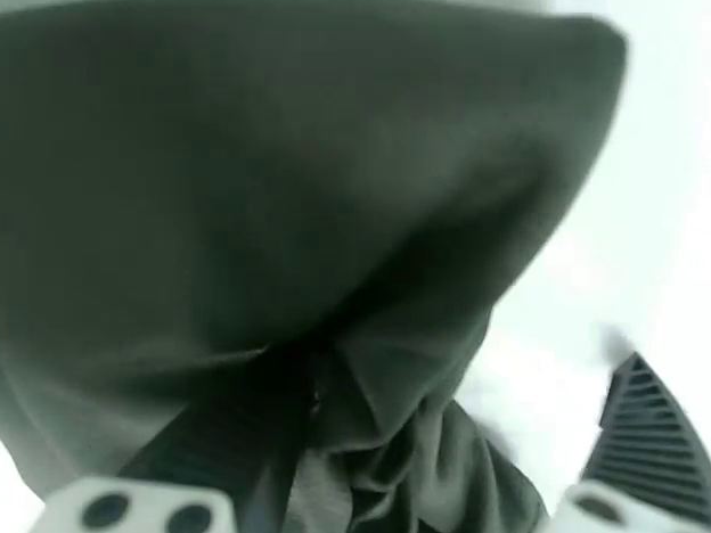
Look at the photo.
Prompt: how far between pixel x=651, y=170 and pixel x=564, y=242
In mm, please.
Response: 19 millimeters.

Prompt: Has pixel x=609, y=331 got more than 70 millimeters of space between it and the camera? (Y/N)
Response: Y.

Prompt: the camera and pixel x=651, y=170 more than 50 millimeters apart? (Y/N)
Response: Y.

Prompt: Of pixel x=150, y=506 and pixel x=626, y=344, which has the smaller depth?
Response: Pixel x=150, y=506.

Prompt: What depth would a depth sensor at the camera report for pixel x=564, y=242? In mm, please.
Response: 99 millimeters.

Prompt: If I'm looking through this camera, how far away is pixel x=646, y=198? In mm, please.
Response: 93 millimeters.

Prompt: dist pixel x=150, y=506 to pixel x=277, y=478? In mm, please.
Response: 26 millimeters.

